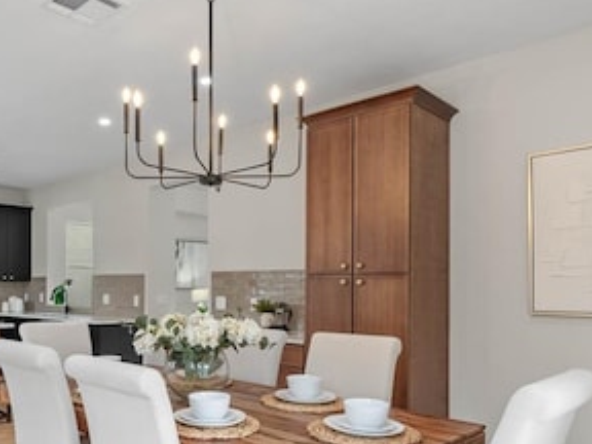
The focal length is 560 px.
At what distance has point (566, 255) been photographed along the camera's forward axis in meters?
3.60

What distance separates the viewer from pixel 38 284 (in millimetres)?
7423

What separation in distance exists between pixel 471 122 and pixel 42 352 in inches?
124

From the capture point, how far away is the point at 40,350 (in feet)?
5.96

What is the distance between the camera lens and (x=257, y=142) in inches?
201

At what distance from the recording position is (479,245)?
3906mm

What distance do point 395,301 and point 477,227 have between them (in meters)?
0.79

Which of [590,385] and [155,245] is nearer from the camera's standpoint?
[590,385]

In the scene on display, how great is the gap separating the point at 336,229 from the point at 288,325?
1166mm

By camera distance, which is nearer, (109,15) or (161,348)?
(161,348)

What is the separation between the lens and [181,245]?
729 centimetres

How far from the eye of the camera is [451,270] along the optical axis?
157 inches

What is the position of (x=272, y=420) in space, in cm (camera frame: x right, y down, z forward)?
(-10, 76, 211)

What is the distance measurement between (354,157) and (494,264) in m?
1.10

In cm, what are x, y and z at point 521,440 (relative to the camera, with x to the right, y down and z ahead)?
(53, 54, 144)

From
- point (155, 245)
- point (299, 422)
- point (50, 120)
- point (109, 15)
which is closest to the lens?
point (299, 422)

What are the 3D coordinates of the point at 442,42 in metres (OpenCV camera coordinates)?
(0.81, -1.03, 3.72)

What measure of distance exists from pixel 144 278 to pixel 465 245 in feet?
11.4

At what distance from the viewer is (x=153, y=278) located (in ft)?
19.8

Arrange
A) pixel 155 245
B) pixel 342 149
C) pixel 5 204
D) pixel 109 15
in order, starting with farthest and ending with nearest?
pixel 5 204 → pixel 155 245 → pixel 342 149 → pixel 109 15

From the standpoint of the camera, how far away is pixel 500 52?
393 centimetres

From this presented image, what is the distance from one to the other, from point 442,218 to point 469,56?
1013 millimetres

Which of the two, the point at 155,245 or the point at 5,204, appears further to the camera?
the point at 5,204
